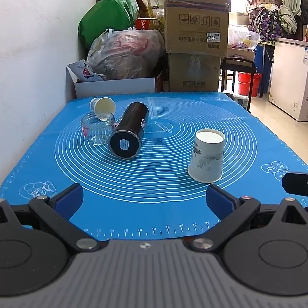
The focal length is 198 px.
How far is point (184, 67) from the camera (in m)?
0.851
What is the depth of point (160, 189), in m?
0.333
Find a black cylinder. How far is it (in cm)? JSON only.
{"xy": [130, 133], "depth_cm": 38.7}
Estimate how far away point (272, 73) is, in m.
1.997
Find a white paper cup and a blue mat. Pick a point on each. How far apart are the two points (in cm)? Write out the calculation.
White paper cup: pixel (207, 156), depth ≈ 31.6 cm
Blue mat: pixel (158, 204), depth ≈ 30.2 cm
Difference across the image ≈ 11.1 cm
Depth difference = 31.6 - 30.2 = 1.4 cm
Total distance = sqrt(difference across the image^2 + depth difference^2) = sqrt(11.1^2 + 1.4^2) = 11.2 cm
